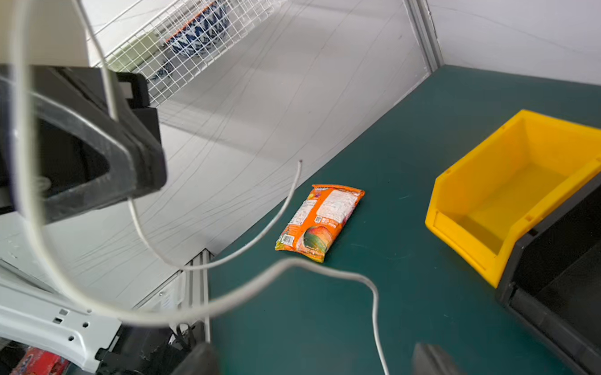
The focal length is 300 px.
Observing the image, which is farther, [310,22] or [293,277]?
[310,22]

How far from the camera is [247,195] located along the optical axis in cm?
73.7

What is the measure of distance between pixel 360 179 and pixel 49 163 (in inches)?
21.07

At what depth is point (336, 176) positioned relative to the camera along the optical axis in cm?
67.3

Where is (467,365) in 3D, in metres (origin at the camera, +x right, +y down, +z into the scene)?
(0.173, 0.171, 0.301)

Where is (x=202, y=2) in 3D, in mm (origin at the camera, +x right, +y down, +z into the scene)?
(-146, -260, 462)

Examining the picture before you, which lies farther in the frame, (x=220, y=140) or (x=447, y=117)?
(x=220, y=140)

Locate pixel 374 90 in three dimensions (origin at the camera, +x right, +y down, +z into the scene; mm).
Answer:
(182, -222, 730)

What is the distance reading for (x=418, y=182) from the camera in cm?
52.2

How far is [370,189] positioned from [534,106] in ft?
1.000

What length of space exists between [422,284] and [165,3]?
60.2 centimetres

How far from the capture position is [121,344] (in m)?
0.401

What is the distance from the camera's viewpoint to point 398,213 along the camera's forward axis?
1.627 feet

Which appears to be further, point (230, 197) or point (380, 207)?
point (230, 197)

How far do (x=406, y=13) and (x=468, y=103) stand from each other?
0.252 m

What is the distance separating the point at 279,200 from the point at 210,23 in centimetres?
41.1

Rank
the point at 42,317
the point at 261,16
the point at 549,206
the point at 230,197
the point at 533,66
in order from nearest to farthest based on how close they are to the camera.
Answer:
the point at 549,206 < the point at 42,317 < the point at 261,16 < the point at 533,66 < the point at 230,197

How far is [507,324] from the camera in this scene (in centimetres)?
30.6

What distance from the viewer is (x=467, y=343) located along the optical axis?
31.4cm

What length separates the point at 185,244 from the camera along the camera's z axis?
2.427 ft

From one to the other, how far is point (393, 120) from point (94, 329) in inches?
26.02

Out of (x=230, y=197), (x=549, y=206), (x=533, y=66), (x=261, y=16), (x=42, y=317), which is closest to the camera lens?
(x=549, y=206)

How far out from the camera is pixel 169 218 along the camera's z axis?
70.6cm
